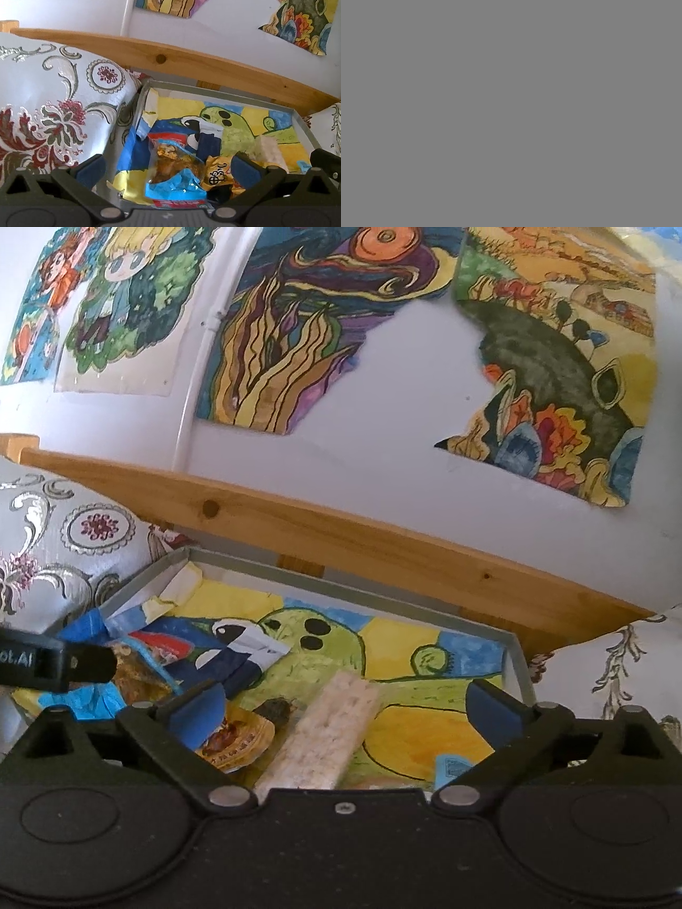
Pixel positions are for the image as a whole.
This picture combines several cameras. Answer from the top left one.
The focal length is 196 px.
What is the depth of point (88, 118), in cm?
23.5
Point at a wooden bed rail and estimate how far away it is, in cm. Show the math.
Location: (193, 59)
Endpoints: (158, 72), (166, 44)
Apparent size = √((166 − 158)² + (72 − 44)²) = 29 px
Physical size ≈ 5.7 cm
Distance = focal length × physical size ÷ apparent size = 196 × 5.7 ÷ 29 = 38.5 cm
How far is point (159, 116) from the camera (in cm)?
34.9
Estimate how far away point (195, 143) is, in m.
0.311
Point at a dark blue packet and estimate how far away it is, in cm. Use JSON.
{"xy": [209, 139], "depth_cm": 30.9}
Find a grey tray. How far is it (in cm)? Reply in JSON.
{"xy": [222, 94], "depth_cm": 40.1}
